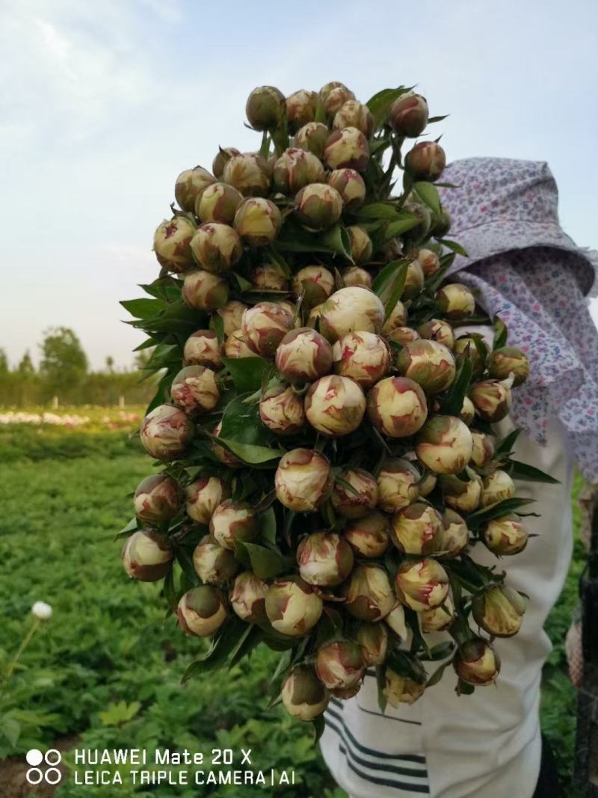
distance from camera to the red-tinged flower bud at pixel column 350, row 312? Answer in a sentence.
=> The distance from the camera to the red-tinged flower bud at pixel column 350, row 312 is 721 mm.
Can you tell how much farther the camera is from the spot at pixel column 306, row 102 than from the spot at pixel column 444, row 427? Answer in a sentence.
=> From the camera, the spot at pixel column 306, row 102 is more distant than the spot at pixel column 444, row 427 by 171 mm.
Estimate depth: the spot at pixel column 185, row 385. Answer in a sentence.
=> The range from the camera to the spot at pixel column 185, row 385 is 791 mm.
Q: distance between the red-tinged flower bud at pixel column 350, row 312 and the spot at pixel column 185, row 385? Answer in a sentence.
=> The estimated distance from the spot at pixel column 185, row 385 to the red-tinged flower bud at pixel column 350, row 312 is 145 mm.
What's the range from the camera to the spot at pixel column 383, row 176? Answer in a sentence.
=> From the lens, the spot at pixel column 383, row 176 is about 901 mm away.
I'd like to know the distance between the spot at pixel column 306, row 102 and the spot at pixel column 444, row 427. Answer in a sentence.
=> The estimated distance from the spot at pixel column 444, row 427 to the spot at pixel column 306, row 102 is 331 mm.
